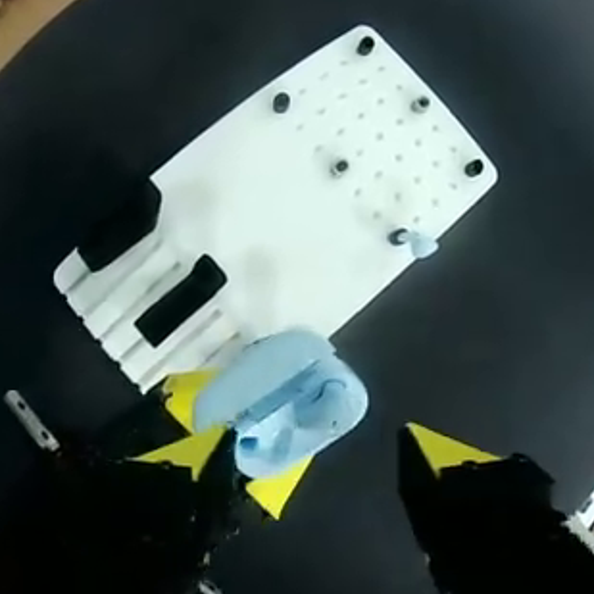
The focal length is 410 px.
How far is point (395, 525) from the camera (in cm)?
28.4
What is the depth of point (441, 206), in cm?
27.7
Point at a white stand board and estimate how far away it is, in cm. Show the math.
Position in the image: (295, 197)
Edges: (198, 136), (351, 317)
Size in pixels = √((351 - 198)² + (317 - 136)²) = 237 px
Real size ≈ 15.8 cm
Distance = focal length × real size / size in pixels = 410 × 15.8 / 237 = 27.3 cm
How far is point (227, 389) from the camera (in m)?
0.114
